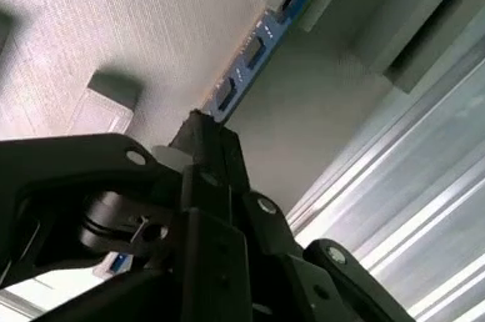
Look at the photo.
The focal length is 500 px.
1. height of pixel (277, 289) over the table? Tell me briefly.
It's 8.9 centimeters up.
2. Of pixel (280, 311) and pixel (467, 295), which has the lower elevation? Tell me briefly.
It's pixel (467, 295).
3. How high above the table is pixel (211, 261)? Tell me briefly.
It's 9.2 centimeters up.
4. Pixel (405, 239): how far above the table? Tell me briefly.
It's 0.0 centimeters up.
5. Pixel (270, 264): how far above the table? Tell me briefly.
It's 8.2 centimeters up.
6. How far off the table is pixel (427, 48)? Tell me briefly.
Its height is 2.4 centimeters.
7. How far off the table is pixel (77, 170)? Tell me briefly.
Its height is 7.5 centimeters.
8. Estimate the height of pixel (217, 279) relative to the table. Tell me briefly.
Its height is 9.6 centimeters.
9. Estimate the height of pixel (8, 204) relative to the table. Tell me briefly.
Its height is 9.2 centimeters.
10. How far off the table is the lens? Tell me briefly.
The camera is at 16.0 centimeters.
